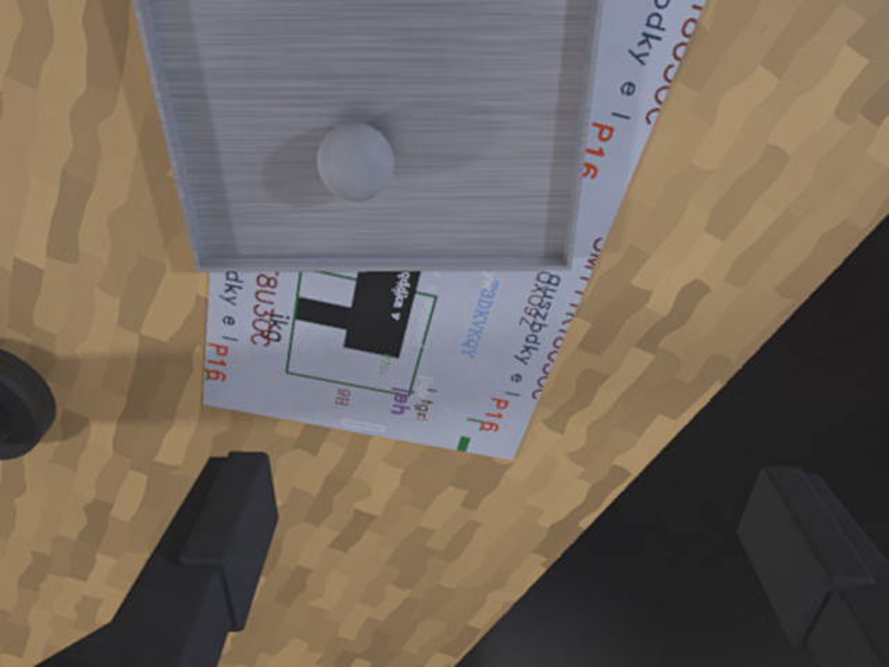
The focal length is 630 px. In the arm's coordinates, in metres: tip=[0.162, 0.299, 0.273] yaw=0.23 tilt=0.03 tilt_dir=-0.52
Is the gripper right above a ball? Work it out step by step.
Ball: at (356, 161)
Spot straight below the gripper: (458, 85)
Error right in the image ≈ -0.050 m
Error up in the image ≈ -0.029 m
Image right, in the arm's axes = (cos(yaw), sin(yaw)) = (cos(0.23), sin(0.23)) = (0.974, 0.228)
Image up, in the arm's axes = (-sin(yaw), cos(yaw)) = (-0.228, 0.974)
Move = error right × image right + error up × image up = -0.050 × (0.974, 0.228) + (-0.029) × (-0.228, 0.974) = (-0.042, -0.040) m
Target = tip + move = (0.162, 0.299) + (-0.042, -0.040) = (0.120, 0.259) m
Distance to move = √((-0.042)² + (-0.040)²) = 0.058 m
Lined up (within 0.02 m)? 0.058 ≥ 0.02, so no
